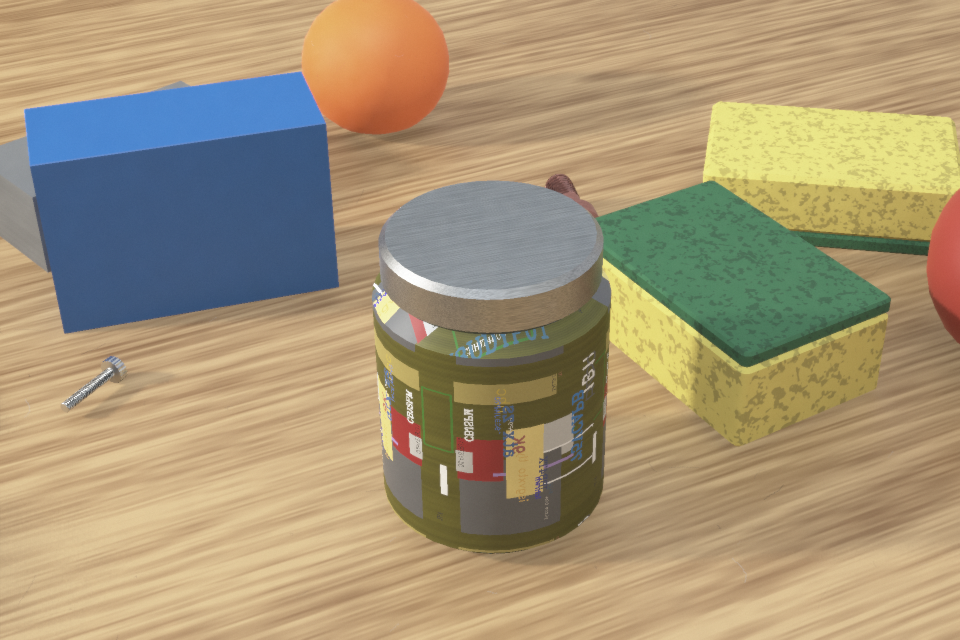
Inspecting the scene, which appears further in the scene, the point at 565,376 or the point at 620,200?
the point at 620,200

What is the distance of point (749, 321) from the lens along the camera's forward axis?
1.661ft

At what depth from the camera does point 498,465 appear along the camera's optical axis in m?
0.445

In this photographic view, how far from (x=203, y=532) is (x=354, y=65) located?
26.1cm

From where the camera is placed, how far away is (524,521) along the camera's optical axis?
45.9cm

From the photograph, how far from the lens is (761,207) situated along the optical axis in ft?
2.018

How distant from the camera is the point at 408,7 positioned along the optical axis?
2.241ft

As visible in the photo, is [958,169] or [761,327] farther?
[958,169]

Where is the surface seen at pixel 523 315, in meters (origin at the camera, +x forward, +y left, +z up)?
(0.420, -0.012, 0.001)

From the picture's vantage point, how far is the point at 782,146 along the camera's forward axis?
2.058ft

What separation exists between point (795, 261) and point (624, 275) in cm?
6.1

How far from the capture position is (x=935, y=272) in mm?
532

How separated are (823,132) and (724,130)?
4.1cm

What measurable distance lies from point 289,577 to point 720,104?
0.308 metres

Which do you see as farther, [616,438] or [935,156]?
[935,156]

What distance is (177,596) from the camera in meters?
0.460

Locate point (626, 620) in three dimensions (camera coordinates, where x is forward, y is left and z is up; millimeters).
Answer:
(449, -43, -89)
